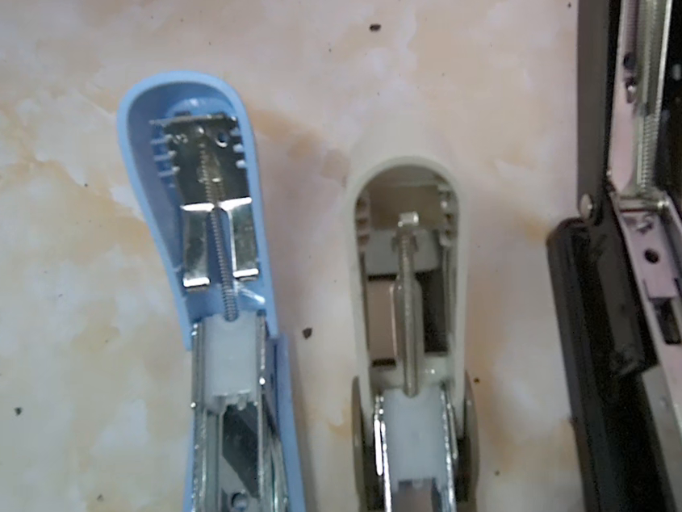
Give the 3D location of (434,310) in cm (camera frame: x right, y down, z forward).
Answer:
(1.9, 1.0, 10.7)

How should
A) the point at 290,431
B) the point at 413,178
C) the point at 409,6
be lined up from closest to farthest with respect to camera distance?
the point at 413,178 < the point at 290,431 < the point at 409,6

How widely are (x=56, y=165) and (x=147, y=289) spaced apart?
52 mm

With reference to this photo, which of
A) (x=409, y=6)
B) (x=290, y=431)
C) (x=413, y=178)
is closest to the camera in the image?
(x=413, y=178)

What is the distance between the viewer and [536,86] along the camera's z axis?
0.179 meters

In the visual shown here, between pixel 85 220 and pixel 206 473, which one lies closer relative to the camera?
pixel 206 473

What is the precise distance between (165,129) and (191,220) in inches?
0.83

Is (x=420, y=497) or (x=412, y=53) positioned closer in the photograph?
(x=420, y=497)

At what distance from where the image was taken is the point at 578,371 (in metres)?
0.133

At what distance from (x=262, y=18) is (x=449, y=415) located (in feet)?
0.493

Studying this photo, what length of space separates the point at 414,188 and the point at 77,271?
0.116 metres

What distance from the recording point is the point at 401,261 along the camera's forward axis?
10.0cm

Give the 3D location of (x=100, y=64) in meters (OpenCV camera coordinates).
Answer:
(-0.079, -0.061, 0.199)

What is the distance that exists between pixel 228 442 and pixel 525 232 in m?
0.097

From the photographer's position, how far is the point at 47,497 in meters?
0.142

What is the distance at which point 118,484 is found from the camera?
0.142 metres

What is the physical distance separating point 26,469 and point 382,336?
97mm

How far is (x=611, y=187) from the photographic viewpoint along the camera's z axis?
5.08 inches

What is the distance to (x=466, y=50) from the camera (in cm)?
18.8

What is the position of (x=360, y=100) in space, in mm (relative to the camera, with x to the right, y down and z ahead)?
(8, -49, 183)

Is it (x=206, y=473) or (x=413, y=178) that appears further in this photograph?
(x=206, y=473)

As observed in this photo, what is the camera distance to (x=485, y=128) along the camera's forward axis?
0.570ft

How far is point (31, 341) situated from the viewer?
0.159 metres
